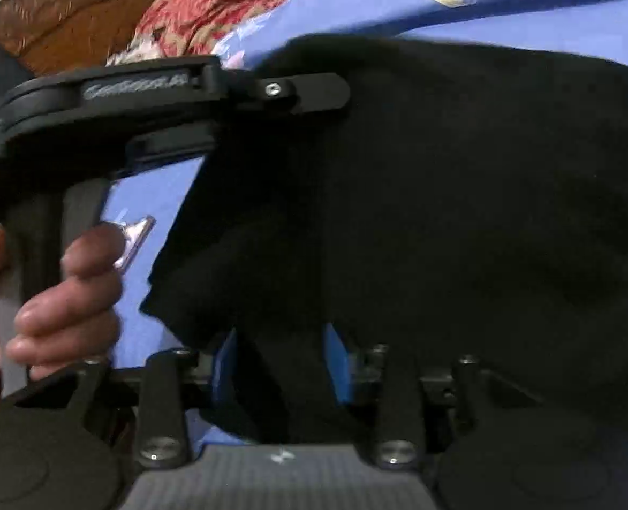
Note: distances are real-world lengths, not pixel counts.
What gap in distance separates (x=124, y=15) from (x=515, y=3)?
121.1cm

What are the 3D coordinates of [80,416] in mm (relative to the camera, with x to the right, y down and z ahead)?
(-44, 31, 62)

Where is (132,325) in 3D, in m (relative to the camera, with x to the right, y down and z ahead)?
(-0.196, 0.078, 0.398)

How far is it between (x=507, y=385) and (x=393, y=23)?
546 mm

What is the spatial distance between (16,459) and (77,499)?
0.01 meters

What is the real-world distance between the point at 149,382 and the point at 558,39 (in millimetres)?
452

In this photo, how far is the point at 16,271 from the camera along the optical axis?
0.418ft

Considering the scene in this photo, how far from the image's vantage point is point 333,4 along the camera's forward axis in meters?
0.58

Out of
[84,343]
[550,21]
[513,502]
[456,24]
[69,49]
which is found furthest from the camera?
[69,49]

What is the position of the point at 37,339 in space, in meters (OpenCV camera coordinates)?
(-0.111, 0.035, 0.130)

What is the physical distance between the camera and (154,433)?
0.06m

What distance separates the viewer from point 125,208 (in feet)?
2.22

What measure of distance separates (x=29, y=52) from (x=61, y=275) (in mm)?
1191

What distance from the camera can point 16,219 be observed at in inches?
4.81

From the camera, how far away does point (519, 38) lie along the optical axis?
0.35 meters

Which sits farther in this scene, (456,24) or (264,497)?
(456,24)

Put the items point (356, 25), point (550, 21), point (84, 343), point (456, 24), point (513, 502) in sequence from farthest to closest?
point (356, 25) → point (456, 24) → point (550, 21) → point (84, 343) → point (513, 502)

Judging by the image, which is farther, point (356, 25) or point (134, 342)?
point (356, 25)

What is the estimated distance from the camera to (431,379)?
0.288ft

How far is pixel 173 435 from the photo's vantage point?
0.06 m

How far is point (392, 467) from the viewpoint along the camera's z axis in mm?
58

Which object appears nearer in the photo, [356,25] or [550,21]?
[550,21]

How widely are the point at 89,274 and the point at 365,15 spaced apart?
556 mm
